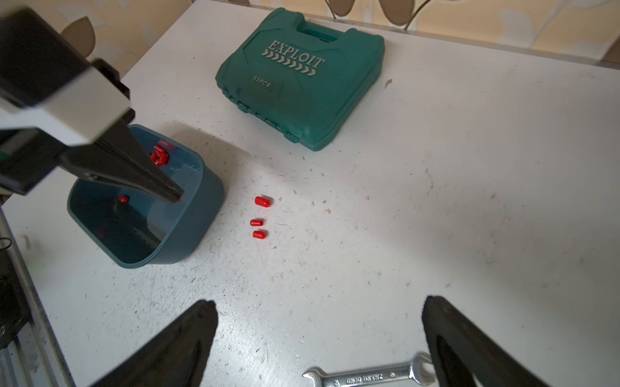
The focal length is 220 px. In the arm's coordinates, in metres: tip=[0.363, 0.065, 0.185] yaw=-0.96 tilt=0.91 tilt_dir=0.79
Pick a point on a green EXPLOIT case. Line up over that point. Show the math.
Green EXPLOIT case: at (302, 77)
Going straight down, the gripper lands at: (350, 302)
Error right in the image ≈ -0.049 m
Error up in the image ≈ 0.289 m
Image right, in the arm's axes = (cos(yaw), sin(yaw)) = (cos(-0.96), sin(-0.96)) = (0.574, -0.819)
Image up, in the arm's axes = (-sin(yaw), cos(yaw)) = (0.819, 0.574)
Move = error right × image right + error up × image up = -0.049 × (0.574, -0.819) + 0.289 × (0.819, 0.574) = (0.209, 0.206) m
Target = tip + move = (0.363, 0.065) + (0.209, 0.206) = (0.572, 0.271) m
Distance to move = √(0.209² + 0.206²) = 0.293 m
Lined up before the move (within 0.02 m)? 0.293 ≥ 0.02, so no
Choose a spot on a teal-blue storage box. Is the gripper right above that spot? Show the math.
Teal-blue storage box: at (191, 224)
Going straight down, the gripper lands at: (350, 302)
Error right in the image ≈ -0.210 m
Error up in the image ≈ 0.089 m
Image right, in the arm's axes = (cos(yaw), sin(yaw)) = (cos(-0.96), sin(-0.96)) = (0.574, -0.819)
Image up, in the arm's axes = (-sin(yaw), cos(yaw)) = (0.819, 0.574)
Move = error right × image right + error up × image up = -0.210 × (0.574, -0.819) + 0.089 × (0.819, 0.574) = (-0.048, 0.223) m
Target = tip + move = (0.363, 0.065) + (-0.048, 0.223) = (0.315, 0.288) m
Distance to move = √((-0.048)² + 0.223²) = 0.228 m
Lined up (within 0.02 m)? 0.228 ≥ 0.02, so no
